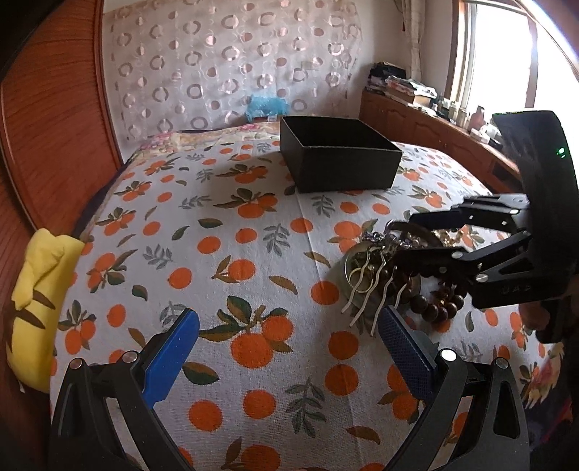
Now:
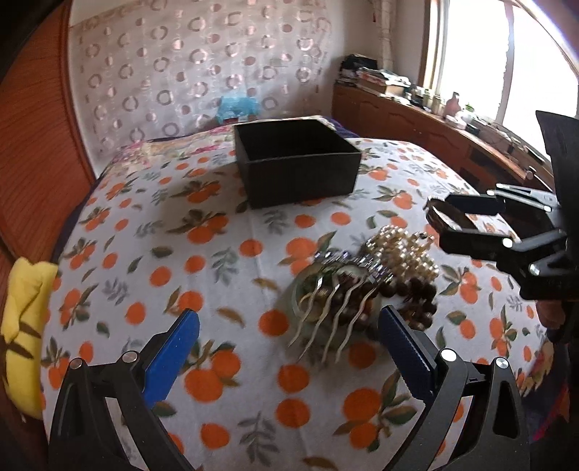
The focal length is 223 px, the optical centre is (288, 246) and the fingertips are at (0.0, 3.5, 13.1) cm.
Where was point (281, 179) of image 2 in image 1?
[330, 167]
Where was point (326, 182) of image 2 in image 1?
[369, 175]
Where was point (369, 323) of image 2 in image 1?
[413, 296]
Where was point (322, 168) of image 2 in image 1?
[367, 162]
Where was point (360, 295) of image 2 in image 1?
[403, 273]
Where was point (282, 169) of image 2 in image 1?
[333, 157]
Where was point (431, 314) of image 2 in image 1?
[462, 297]
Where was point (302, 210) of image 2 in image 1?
[346, 198]
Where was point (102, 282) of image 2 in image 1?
[141, 247]
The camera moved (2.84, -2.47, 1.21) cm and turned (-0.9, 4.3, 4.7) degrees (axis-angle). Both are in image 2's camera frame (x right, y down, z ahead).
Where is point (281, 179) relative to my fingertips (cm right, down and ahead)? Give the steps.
Same point in image 1: (330, 167)
Lens distortion: too large to triangulate
Depth by eye ≈ 21.7 cm
Right of the camera ≈ -0.7 cm
Down from the camera ≈ -6.7 cm
Offset = (right, down, depth) - fingertips = (-0.7, -6.7, 21.7) - (0.0, 3.5, 13.1) = (-0.7, -10.2, 8.6) cm
Between the fingers? no
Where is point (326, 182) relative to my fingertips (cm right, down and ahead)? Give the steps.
Same point in image 1: (369, 175)
Lens distortion: too large to triangulate
Depth by eye ≈ 23.7 cm
Right of the camera ≈ 4.2 cm
Down from the camera ≈ -7.1 cm
Offset = (right, down, depth) - fingertips = (4.2, -7.1, 23.7) - (0.0, 3.5, 13.1) = (4.2, -10.6, 10.6) cm
Between the fingers? no
